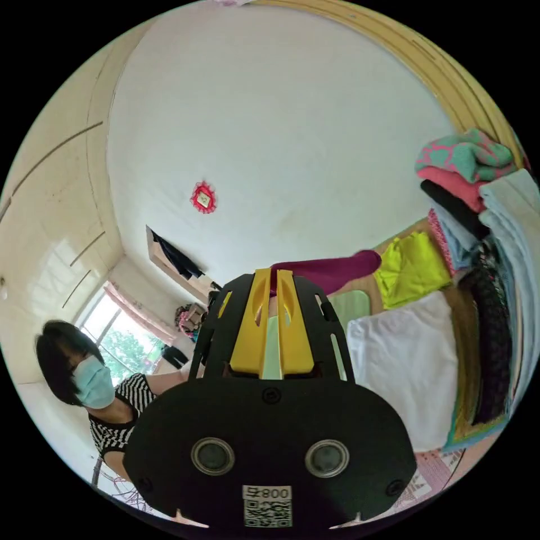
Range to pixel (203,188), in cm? 103.6 cm
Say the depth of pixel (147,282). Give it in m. 3.235 m
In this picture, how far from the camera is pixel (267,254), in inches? 53.5 in
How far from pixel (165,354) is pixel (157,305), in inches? 47.6 in
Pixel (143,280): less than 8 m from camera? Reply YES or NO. YES
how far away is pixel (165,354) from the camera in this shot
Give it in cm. 300.5 cm
